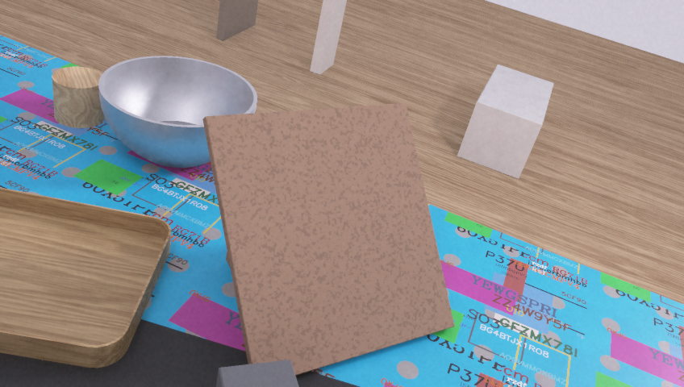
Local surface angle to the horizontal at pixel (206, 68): 86°
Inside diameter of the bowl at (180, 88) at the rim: 0.13 m
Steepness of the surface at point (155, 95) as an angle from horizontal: 59°
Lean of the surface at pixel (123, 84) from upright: 14°
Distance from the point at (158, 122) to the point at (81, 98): 0.12 m
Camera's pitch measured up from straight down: 56°
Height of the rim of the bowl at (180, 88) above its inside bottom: 0.06 m
